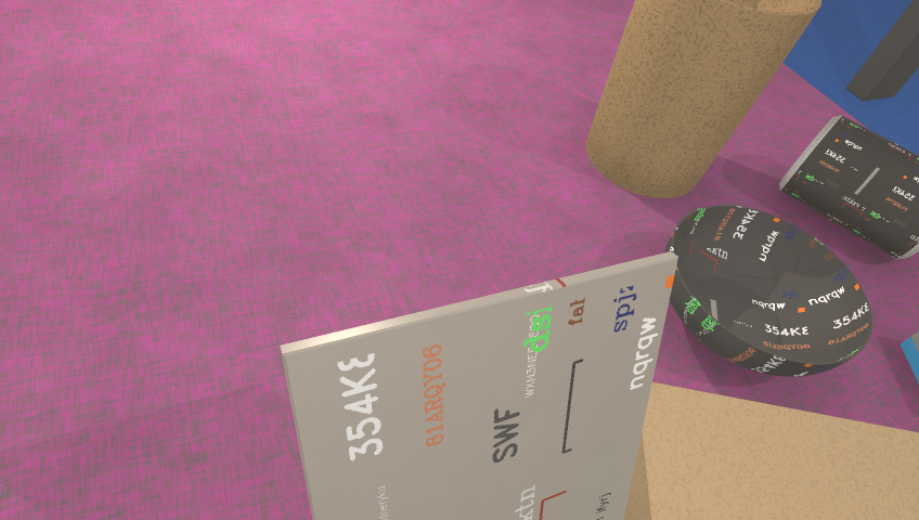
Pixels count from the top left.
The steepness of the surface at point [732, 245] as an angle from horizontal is 51 degrees.
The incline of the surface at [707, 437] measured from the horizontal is 0 degrees.
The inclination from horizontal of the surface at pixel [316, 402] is 67 degrees.
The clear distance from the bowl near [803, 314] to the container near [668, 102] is 2 inches.
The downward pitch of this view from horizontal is 48 degrees.
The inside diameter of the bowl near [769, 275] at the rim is 5 inches.
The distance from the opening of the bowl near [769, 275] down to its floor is 2 inches.
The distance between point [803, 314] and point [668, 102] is 7 inches.
